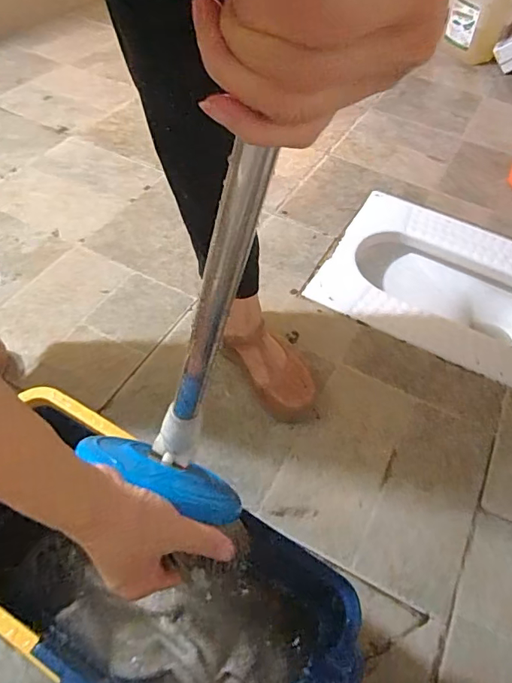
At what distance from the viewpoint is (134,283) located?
989 mm

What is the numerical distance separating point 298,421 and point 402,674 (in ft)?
1.15

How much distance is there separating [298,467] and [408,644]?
0.26 meters

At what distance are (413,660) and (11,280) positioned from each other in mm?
908

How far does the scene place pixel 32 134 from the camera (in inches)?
47.30

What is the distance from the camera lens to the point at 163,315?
949mm

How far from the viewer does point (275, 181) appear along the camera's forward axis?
1160 millimetres

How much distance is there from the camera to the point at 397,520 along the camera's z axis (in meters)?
0.72

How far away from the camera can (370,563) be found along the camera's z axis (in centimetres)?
68.8

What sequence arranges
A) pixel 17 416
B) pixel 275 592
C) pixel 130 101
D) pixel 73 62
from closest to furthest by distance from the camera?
pixel 17 416
pixel 275 592
pixel 130 101
pixel 73 62

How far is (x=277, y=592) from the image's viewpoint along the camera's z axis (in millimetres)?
602

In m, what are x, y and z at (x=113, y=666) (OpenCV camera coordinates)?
(-0.145, 0.343, 0.580)

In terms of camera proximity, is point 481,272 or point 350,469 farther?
point 481,272

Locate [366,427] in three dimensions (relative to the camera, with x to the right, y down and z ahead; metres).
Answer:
(0.187, 0.137, 0.805)

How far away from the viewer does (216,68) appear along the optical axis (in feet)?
0.60

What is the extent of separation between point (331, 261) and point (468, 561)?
0.60 m

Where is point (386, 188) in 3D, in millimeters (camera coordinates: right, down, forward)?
(329, -384, 1159)

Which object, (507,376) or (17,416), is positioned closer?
(17,416)

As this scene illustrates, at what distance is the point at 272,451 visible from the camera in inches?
30.76

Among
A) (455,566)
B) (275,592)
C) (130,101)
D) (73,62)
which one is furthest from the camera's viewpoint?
(73,62)

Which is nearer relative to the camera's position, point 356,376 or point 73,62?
point 356,376

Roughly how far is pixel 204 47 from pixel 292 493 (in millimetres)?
661

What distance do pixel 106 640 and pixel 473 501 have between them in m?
0.52
